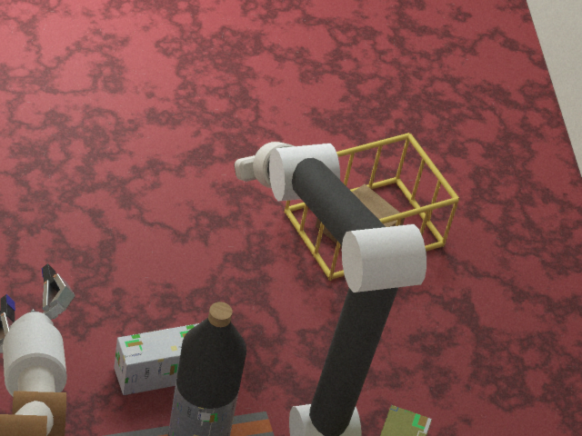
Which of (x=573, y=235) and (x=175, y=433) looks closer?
(x=175, y=433)

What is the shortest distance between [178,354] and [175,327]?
0.438 ft

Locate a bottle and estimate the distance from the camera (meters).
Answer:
(208,377), 2.158 meters

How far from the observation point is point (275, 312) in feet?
8.360

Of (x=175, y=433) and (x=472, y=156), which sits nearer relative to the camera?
(x=175, y=433)

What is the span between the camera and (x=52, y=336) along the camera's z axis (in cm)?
190.5

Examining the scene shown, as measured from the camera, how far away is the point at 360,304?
199.4cm

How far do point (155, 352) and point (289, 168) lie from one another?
13.77 inches

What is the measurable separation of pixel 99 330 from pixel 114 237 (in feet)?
0.637

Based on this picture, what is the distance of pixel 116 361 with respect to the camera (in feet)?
7.879

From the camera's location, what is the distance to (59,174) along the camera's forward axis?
2685mm

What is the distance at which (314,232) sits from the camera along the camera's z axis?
2680 millimetres

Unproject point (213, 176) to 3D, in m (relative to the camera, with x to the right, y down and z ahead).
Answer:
(-0.131, -0.070, 2.735)

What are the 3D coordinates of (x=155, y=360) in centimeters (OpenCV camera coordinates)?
(-19.8, 20.7, 235.7)

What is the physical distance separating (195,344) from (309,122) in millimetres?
802

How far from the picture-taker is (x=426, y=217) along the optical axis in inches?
102.83

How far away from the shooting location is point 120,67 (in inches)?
113.70

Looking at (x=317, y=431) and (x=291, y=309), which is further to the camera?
(x=291, y=309)
